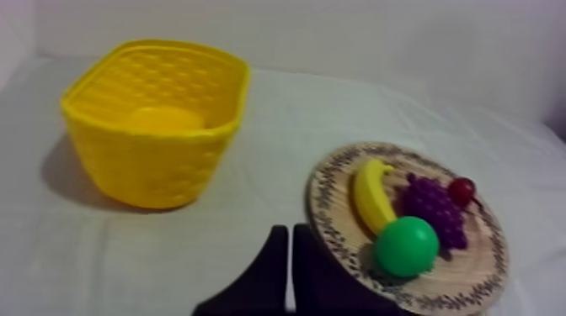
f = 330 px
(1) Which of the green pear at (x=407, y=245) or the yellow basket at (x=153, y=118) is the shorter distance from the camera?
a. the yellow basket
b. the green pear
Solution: b
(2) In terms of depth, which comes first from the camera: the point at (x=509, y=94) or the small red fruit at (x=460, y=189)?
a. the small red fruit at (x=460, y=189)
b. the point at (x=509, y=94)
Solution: a
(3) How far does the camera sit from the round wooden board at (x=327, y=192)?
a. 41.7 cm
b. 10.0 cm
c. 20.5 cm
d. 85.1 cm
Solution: a
